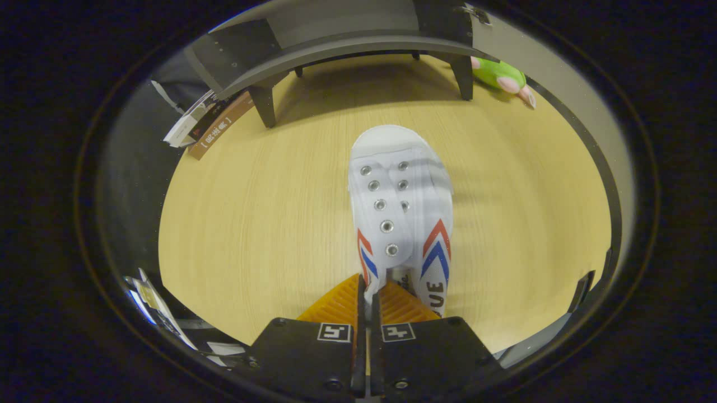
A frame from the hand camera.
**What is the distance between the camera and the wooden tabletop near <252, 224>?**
0.20 m

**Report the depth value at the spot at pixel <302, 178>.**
0.21 m

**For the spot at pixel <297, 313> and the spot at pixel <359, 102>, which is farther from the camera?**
the spot at pixel <359, 102>

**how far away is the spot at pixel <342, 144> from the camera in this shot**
0.23 m

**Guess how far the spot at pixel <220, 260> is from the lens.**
0.18 m

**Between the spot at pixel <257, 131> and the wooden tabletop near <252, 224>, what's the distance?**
0.22 m

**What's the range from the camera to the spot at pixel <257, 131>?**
0.28 m

